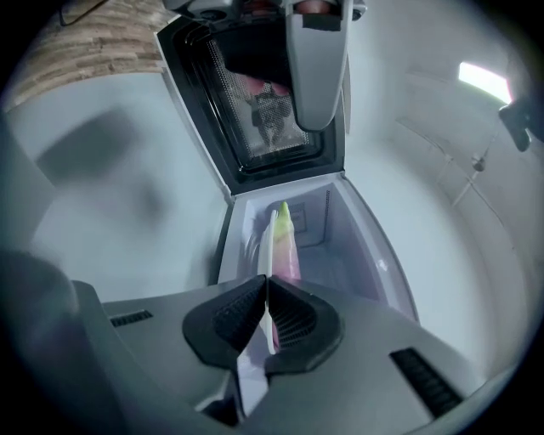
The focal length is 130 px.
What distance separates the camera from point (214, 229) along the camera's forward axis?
0.226 meters

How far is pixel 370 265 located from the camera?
0.436 feet

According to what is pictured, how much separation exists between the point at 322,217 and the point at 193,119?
35.7 cm

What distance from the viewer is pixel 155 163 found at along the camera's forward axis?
0.123 metres

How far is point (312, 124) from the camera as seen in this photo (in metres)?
0.084

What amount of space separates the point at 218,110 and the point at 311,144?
170 millimetres

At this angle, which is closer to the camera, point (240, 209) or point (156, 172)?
point (156, 172)

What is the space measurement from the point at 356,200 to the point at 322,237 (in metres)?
0.230

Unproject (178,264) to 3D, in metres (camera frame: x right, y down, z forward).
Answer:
(-0.114, 0.062, 0.134)

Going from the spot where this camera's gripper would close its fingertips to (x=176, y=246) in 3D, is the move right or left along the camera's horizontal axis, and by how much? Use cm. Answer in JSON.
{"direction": "left", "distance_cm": 11.0}

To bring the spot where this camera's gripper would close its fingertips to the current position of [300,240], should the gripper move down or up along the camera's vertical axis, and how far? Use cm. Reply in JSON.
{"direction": "down", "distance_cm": 3.5}

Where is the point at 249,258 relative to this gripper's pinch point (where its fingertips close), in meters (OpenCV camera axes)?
(-0.028, 0.023, 0.107)

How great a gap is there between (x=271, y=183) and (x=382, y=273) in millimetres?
234

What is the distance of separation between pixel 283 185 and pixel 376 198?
1569 millimetres

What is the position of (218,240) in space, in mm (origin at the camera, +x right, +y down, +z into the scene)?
(-97, 49, 228)

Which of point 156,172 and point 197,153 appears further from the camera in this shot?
point 197,153

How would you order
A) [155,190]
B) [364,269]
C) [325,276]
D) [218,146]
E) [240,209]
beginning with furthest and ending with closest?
[325,276], [240,209], [218,146], [364,269], [155,190]

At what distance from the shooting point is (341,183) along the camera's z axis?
8.89 inches

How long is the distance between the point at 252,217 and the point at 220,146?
15.3 cm

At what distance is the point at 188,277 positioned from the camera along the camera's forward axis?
143 mm

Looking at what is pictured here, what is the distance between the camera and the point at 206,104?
0.158 meters

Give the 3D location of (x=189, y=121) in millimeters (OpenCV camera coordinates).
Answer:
(-137, -160, 172)

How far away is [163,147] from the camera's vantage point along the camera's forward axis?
133 millimetres

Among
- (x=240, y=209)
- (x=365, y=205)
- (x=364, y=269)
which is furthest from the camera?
(x=240, y=209)

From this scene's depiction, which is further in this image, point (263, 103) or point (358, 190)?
point (358, 190)

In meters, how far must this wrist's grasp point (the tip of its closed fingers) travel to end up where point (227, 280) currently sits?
0.095

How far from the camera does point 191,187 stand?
0.185 metres
